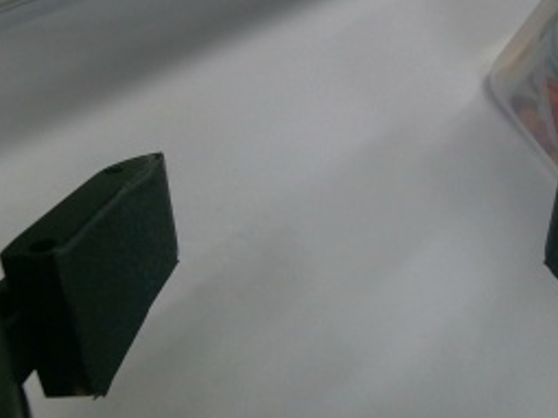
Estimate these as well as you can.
**How far is pixel (460, 254) from where the picture was taken? [cm]**
15.4cm

**Does pixel (25, 320) lie beyond 3cm of the camera?**
Yes

**Can you estimate how far pixel (460, 254) is from pixel (460, 360)? [cm]**
3.4cm

**From where this photo was taken, how far away is pixel (460, 360)? [cm]**
14.3cm

